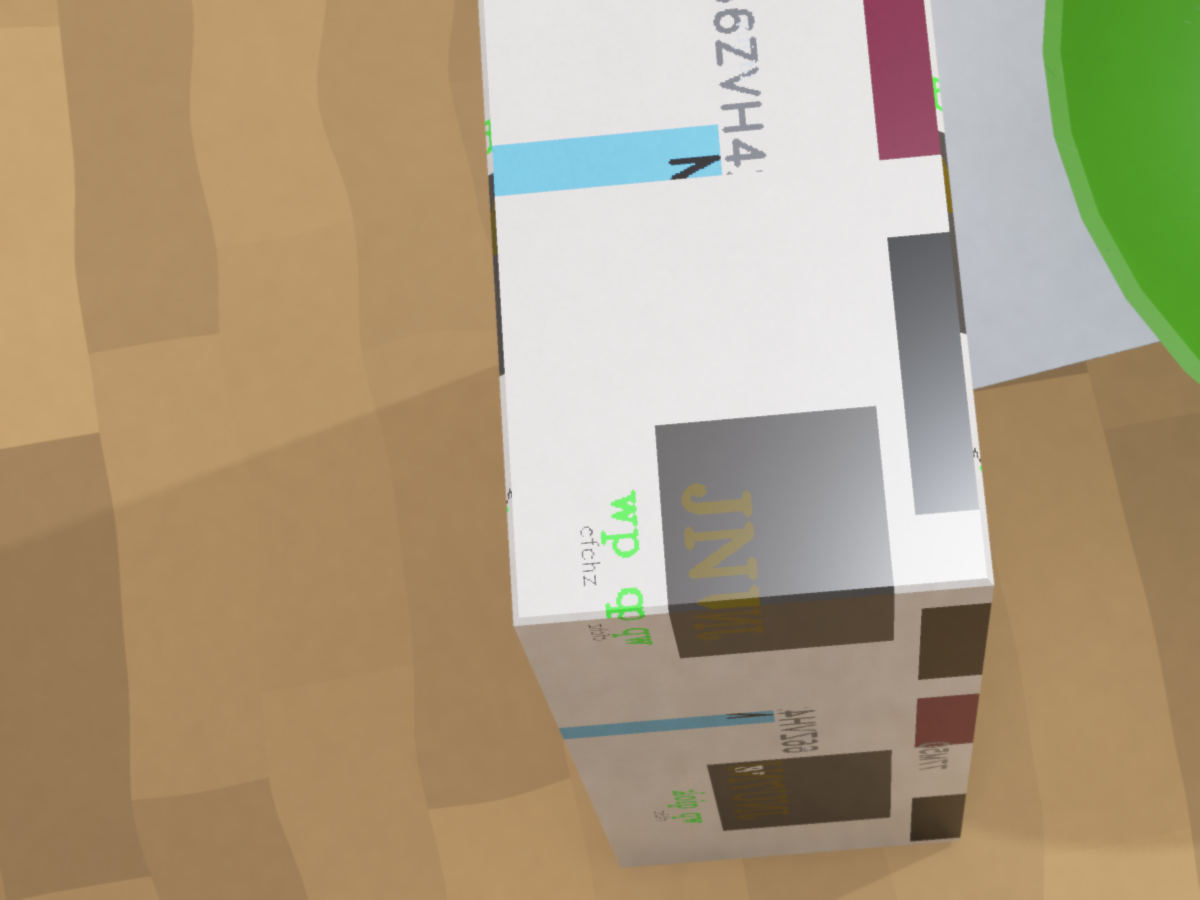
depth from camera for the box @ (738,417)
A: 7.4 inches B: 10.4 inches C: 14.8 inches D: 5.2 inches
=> C
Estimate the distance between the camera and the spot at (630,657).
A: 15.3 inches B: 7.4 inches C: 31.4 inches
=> A
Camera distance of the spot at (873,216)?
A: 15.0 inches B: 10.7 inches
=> A
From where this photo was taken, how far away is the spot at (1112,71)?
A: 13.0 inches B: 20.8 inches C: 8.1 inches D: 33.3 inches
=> B
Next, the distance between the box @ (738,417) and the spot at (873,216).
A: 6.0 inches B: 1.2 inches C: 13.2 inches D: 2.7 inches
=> B
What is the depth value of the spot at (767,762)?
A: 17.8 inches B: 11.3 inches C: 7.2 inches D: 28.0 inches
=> A
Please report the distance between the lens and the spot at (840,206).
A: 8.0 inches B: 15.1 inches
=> B
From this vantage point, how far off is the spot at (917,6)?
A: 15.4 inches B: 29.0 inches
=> A
